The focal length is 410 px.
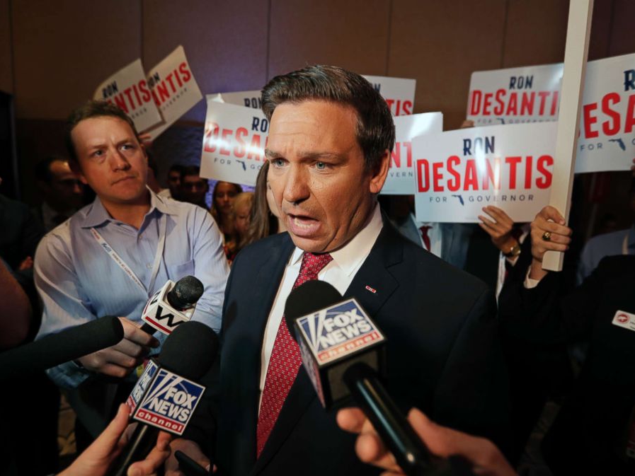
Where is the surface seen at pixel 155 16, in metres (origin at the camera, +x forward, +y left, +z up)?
(5.19, 2.08, 2.84)

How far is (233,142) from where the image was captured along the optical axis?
3.06 m

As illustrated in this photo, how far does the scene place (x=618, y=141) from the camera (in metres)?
1.92

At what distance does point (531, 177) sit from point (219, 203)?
258 cm

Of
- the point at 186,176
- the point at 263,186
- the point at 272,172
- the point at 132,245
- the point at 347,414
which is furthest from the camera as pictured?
the point at 186,176

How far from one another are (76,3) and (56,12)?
253 millimetres

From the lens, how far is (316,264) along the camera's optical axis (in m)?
1.21

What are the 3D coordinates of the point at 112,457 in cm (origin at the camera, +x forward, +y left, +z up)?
(77, 39, -42)

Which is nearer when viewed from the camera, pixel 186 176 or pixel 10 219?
pixel 10 219

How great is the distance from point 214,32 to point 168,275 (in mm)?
4646

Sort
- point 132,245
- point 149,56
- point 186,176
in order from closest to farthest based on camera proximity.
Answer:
1. point 132,245
2. point 186,176
3. point 149,56

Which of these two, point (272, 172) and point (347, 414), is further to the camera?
point (272, 172)

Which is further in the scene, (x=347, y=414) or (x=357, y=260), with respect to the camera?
(x=357, y=260)

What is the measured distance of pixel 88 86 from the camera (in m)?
5.16

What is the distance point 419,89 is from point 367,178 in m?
5.03

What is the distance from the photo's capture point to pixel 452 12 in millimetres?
5465

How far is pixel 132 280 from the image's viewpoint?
1685 mm

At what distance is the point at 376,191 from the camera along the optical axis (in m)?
1.20

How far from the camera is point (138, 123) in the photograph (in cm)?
392

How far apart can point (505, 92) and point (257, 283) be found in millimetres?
3455

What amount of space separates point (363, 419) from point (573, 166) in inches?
51.5

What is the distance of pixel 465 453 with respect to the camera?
59 cm

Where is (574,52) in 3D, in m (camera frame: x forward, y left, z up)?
(1.35, -0.85, 0.62)
